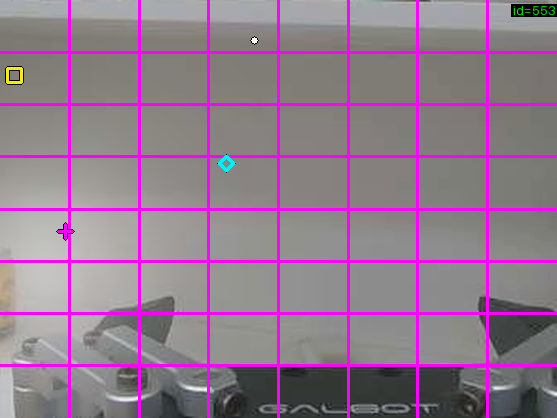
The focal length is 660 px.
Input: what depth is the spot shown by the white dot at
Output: The spot shown by the white dot appears at a camera distance of 66.6 centimeters.
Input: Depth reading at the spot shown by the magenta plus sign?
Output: The camera sees the spot shown by the magenta plus sign at a depth of 81.2 centimeters.
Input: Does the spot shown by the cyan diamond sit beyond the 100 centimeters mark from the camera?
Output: no
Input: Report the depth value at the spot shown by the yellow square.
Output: The estimated depth of the spot shown by the yellow square from the camera is 79.0 centimeters.
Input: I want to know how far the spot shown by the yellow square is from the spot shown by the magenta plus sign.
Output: distance from the spot shown by the yellow square to the spot shown by the magenta plus sign is roughly 20.1 centimeters
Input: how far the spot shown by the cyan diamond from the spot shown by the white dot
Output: Between the spot shown by the cyan diamond and the spot shown by the white dot, the distance is 14.7 centimeters.
